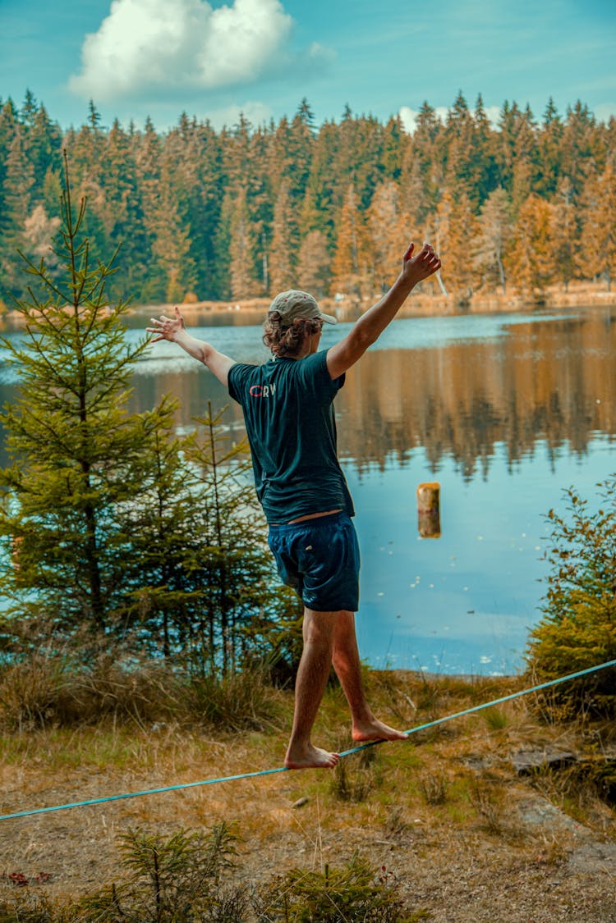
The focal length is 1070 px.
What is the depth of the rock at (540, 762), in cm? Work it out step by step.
Opposite edges: (512, 764), (577, 755)
Actual span ≈ 29.7 cm
Apparent span = √((577 - 512)² + (764 - 755)²) = 66 px
Depth = focal length × actual span / apparent span = 1070 × 29.7 / 66 = 481.5 cm
